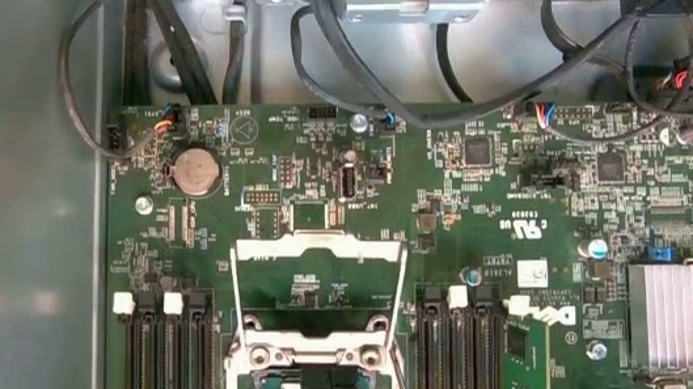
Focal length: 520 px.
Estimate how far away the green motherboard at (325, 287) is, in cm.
22.0
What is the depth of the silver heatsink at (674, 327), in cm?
21.2
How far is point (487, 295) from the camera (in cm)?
21.4
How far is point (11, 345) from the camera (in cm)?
15.8
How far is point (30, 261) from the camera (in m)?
0.170
